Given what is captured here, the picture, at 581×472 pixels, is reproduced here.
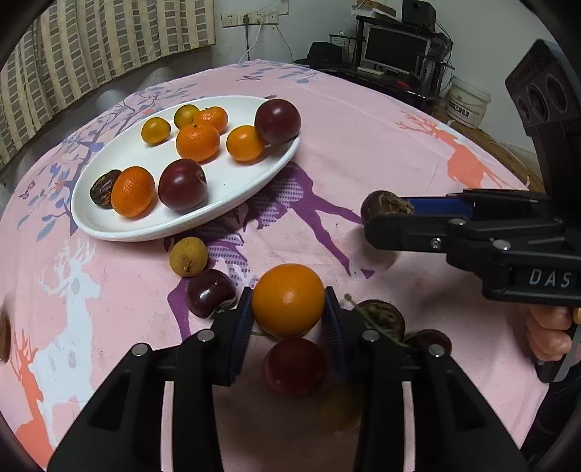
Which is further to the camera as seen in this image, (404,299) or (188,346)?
(404,299)

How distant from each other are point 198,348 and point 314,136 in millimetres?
247

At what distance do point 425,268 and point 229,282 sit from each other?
0.438 ft

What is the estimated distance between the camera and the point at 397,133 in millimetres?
256

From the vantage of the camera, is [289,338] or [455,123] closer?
[289,338]

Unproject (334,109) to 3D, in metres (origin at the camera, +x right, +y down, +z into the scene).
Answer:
(0.072, -0.196, 0.294)

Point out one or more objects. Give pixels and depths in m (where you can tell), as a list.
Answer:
- white plate [232, 196]: 0.133 m
- red fruit [294, 367]: 0.084 m
- longan [188, 256]: 0.128 m
- mangosteen [385, 205]: 0.115 m
- bucket [467, 105]
- dark plum [210, 292]: 0.111 m

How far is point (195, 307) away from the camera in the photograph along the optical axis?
0.108 m

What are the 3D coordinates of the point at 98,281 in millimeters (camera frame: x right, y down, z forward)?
(-154, 34, 131)

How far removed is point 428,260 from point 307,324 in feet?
0.355

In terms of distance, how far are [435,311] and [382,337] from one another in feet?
0.252

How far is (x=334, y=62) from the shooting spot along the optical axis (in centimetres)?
91.6

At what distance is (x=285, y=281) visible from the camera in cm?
10.1

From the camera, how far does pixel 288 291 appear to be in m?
0.098

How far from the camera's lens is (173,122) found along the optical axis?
259 mm

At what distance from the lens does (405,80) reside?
76.8cm

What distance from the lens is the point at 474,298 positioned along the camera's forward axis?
11.9 centimetres

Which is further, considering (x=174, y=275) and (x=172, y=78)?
(x=172, y=78)
